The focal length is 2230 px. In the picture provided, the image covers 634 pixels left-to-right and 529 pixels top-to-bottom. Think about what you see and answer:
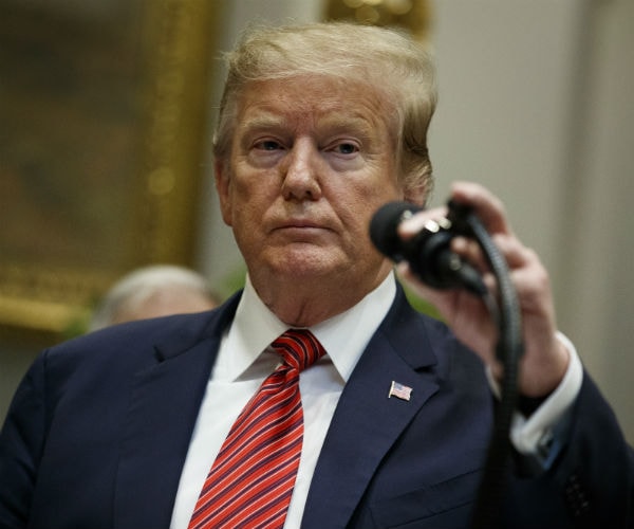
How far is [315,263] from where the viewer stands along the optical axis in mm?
4941

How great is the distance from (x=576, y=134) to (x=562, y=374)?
787 centimetres

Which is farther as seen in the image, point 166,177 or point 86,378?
point 166,177

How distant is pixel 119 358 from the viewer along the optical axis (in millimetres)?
5301

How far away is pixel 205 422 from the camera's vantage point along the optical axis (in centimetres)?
487

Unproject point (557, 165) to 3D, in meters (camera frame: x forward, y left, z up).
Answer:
(11.34, -1.22, 0.50)

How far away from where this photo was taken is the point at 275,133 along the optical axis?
5.10 meters

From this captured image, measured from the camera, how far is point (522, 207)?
11.3 metres

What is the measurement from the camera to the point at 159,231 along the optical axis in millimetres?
11578

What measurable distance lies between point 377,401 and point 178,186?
6885 millimetres

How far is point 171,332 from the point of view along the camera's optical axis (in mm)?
5434

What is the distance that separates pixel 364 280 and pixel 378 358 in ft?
0.80

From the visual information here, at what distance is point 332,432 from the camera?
4.61 metres

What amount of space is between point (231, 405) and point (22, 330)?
21.5 ft

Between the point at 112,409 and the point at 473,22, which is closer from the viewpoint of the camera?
the point at 112,409

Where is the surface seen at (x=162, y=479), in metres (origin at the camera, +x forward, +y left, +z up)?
(4.64, 0.32, -0.45)

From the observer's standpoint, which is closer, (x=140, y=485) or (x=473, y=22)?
(x=140, y=485)

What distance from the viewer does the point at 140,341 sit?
5.41m

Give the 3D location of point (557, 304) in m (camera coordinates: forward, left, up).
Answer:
(11.63, -1.26, -0.21)

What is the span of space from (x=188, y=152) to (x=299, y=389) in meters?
6.79

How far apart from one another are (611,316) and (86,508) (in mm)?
6985
